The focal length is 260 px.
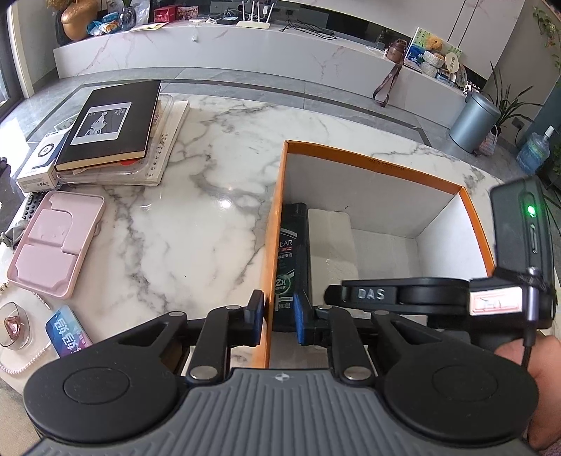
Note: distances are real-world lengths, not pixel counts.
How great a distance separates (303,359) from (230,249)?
14.0 centimetres

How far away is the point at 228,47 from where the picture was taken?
1.27 meters

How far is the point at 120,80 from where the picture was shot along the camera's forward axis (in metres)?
1.25

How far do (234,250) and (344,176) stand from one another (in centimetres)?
14.2

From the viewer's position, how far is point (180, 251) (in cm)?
27.3

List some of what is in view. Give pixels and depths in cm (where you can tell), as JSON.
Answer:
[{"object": "dark shampoo bottle", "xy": [293, 253], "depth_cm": 24.1}, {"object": "pink tray", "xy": [53, 242]}, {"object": "marble table", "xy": [210, 175], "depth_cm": 33.9}, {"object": "glossy card", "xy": [67, 330], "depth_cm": 18.4}, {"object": "glass dish", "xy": [12, 326]}, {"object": "small white carton", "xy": [39, 165]}]

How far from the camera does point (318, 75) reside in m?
1.39

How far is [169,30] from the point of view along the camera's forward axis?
114.2cm

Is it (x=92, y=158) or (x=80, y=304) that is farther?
(x=92, y=158)

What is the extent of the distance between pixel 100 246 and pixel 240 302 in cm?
18.1

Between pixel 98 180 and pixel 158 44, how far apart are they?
5.186 ft

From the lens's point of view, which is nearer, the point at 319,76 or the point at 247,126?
the point at 247,126

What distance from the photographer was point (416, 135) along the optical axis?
1.33m

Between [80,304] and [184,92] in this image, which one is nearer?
[80,304]

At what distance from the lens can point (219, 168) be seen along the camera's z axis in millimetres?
349

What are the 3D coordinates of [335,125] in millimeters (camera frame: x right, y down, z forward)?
(104, -207, 463)

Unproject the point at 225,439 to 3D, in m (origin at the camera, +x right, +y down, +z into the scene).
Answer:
(-0.011, 0.039, 0.038)

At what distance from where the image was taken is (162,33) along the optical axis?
1.15 metres
